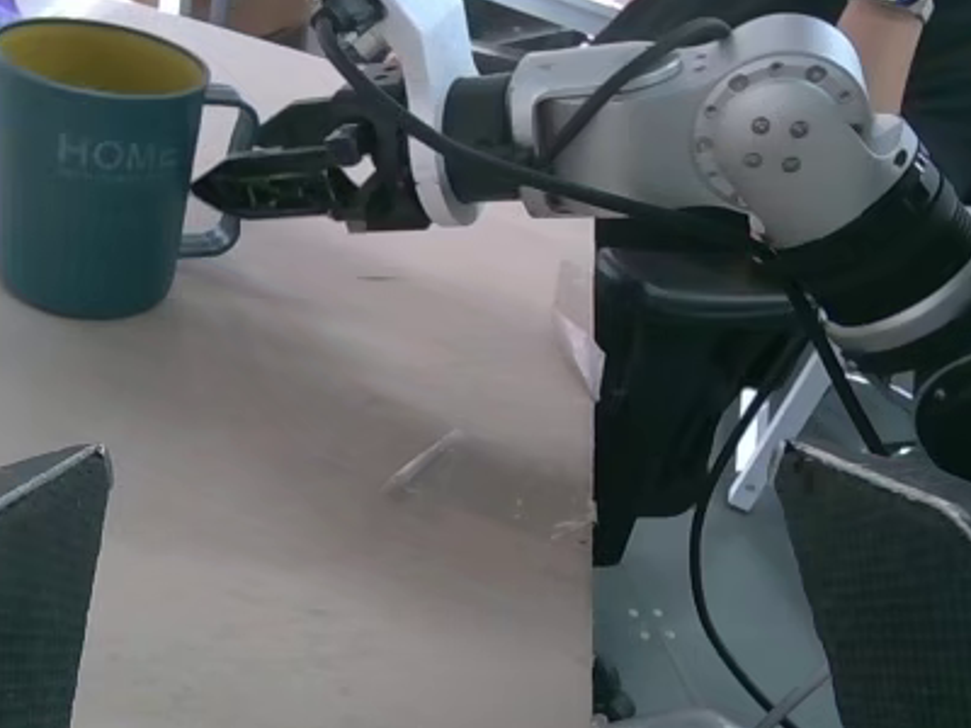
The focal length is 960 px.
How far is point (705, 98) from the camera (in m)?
0.303
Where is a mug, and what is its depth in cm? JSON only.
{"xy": [88, 158], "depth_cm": 33.1}
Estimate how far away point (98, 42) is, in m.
0.373
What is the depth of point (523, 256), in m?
0.535
